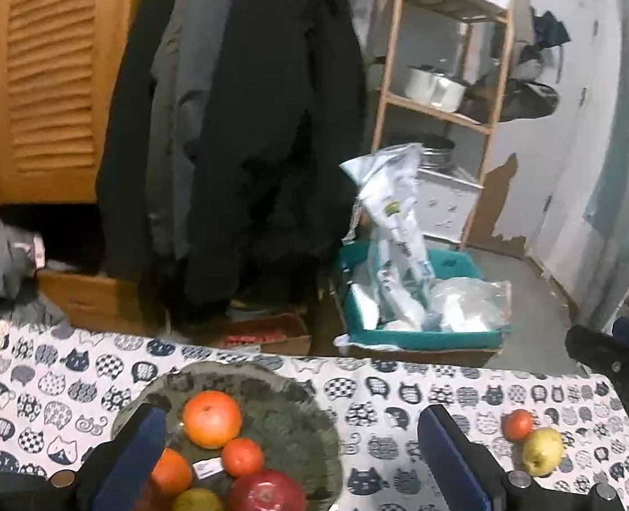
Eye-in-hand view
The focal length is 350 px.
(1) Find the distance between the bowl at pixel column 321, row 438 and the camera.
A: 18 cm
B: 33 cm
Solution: B: 33 cm
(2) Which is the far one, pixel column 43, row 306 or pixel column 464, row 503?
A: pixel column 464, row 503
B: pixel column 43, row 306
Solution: B: pixel column 43, row 306
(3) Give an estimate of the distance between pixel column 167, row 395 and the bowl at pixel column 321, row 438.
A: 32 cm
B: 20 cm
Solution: B: 20 cm
